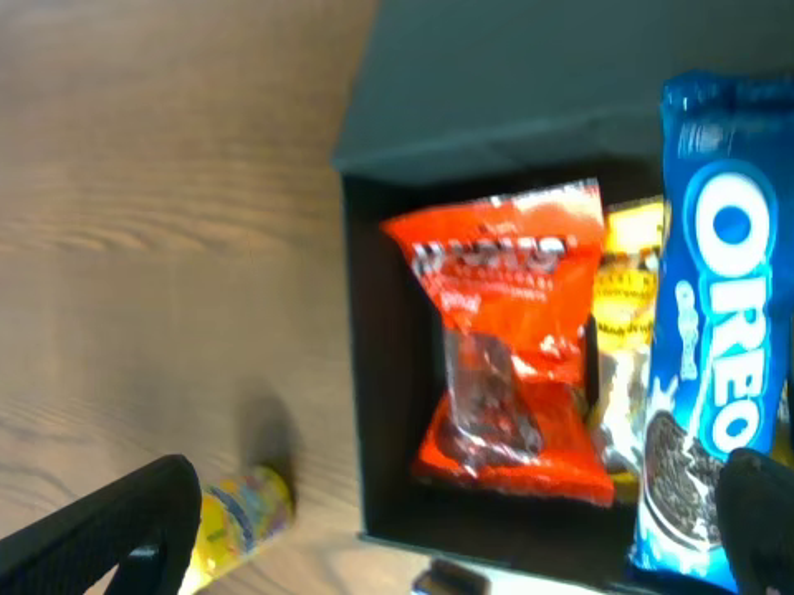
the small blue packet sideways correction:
Right 9.4cm.
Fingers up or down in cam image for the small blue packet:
Up.
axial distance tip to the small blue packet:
10.1cm.
